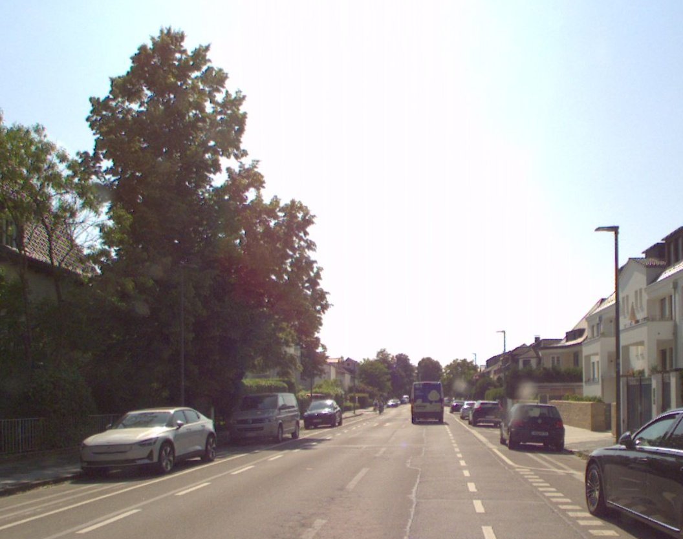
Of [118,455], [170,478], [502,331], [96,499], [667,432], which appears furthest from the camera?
[502,331]

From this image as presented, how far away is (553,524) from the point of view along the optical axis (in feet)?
22.7

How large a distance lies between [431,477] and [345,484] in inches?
68.9

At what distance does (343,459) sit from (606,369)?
104ft

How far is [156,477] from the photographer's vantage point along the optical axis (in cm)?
1278

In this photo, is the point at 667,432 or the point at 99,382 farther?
the point at 99,382

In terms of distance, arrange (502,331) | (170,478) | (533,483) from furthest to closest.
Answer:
(502,331), (170,478), (533,483)

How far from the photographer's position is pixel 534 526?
6757mm

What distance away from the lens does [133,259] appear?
25.9 m

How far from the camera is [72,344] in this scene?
2198 cm

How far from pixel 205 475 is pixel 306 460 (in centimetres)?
313

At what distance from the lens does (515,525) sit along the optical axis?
6847mm

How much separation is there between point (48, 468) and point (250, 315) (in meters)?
13.5

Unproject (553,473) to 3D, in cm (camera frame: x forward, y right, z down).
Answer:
(1211, 439, 410)

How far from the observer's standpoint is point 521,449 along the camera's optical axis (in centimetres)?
1797

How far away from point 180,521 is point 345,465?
6.52 meters

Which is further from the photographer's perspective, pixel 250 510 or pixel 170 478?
pixel 170 478

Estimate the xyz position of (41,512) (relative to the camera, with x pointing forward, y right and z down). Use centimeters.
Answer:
(884, -426, 342)

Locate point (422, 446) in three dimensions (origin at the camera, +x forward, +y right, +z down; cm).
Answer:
(1920, 257, 552)

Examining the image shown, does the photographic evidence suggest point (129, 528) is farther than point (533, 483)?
No

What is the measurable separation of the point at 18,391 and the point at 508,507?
46.7ft

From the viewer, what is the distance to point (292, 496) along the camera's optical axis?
9539 millimetres

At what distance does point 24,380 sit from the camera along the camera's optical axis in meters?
17.6
